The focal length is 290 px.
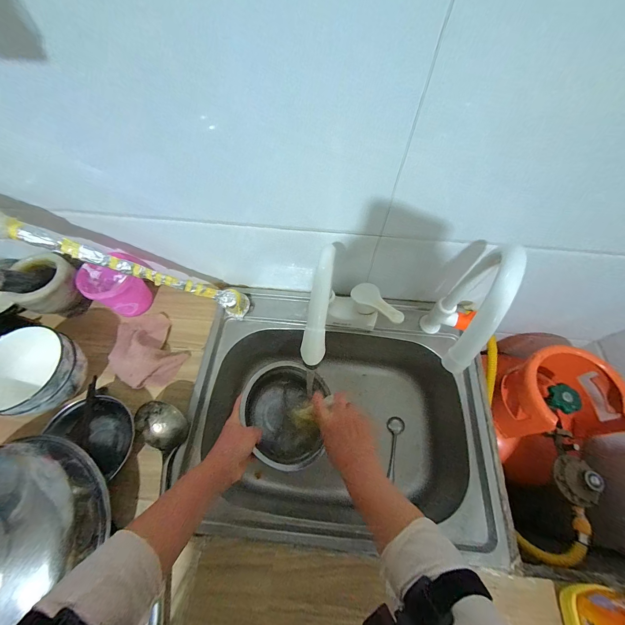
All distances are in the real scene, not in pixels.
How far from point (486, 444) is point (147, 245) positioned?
2.257ft

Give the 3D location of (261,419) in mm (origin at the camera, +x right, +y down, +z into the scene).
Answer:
(-87, 183, 489)

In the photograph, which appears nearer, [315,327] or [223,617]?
[315,327]

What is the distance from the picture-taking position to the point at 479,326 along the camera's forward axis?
274 mm

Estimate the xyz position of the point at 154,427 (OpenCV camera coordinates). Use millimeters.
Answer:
(-261, 189, 471)

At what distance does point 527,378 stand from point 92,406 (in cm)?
79.0

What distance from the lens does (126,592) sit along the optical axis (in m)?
0.262

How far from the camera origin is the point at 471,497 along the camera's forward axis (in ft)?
1.477

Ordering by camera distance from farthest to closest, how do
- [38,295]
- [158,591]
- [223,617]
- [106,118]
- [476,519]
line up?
[106,118], [38,295], [476,519], [223,617], [158,591]

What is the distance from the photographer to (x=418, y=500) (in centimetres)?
55.3

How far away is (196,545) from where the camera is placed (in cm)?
41.5

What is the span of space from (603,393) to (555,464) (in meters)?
0.179

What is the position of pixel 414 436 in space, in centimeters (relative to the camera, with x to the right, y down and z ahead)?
(21.9, 26.5, 61.2)

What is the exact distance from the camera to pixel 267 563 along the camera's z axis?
0.407 m

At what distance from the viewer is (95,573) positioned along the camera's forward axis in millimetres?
258

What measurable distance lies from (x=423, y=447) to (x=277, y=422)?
31.9 centimetres

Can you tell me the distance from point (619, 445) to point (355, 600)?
644mm

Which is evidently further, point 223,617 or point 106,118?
point 106,118

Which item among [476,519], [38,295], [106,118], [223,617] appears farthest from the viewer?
[106,118]

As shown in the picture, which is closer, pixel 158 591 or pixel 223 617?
pixel 158 591

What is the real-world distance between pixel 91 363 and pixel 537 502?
35.06 inches

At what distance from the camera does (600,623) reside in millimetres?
329

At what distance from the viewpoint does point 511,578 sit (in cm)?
40.0
